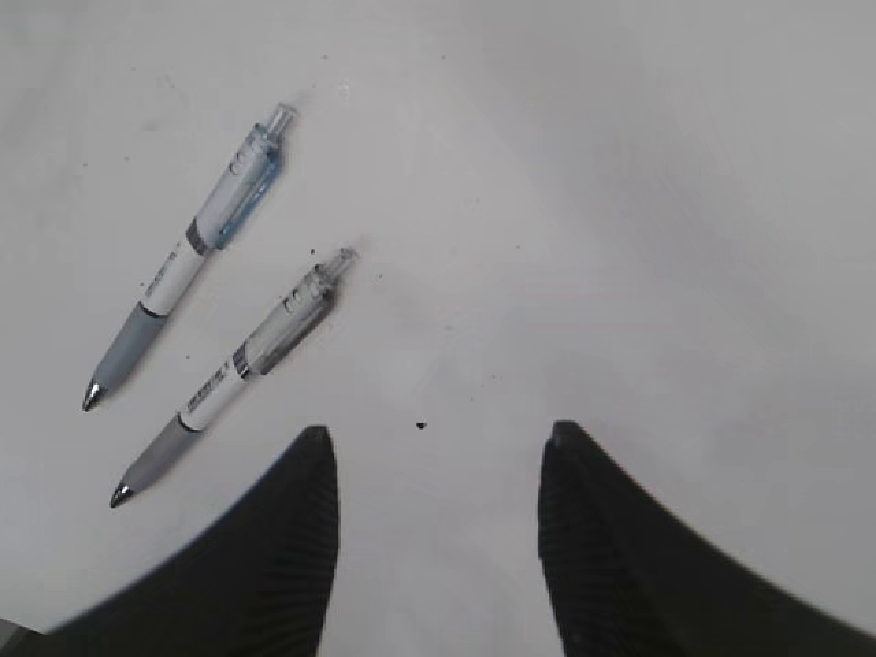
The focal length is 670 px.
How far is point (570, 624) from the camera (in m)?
0.10
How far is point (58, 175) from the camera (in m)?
0.27
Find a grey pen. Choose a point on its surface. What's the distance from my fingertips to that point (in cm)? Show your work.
Where the fingertips would meet: pixel (434, 443), depth ≈ 12.1 cm
Grey pen: pixel (253, 167), depth ≈ 25.0 cm
Ahead = object depth - fingertip depth = 25.0 - 12.1 = 12.9 cm
Right of the fingertips ≈ -6.8 cm
Down from the fingertips ≈ -7.5 cm
Distance = √(ahead² + right² + down²) = √(12.9² + (-6.8)² + (-7.5)²) = 16.4 cm
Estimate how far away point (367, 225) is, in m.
0.25
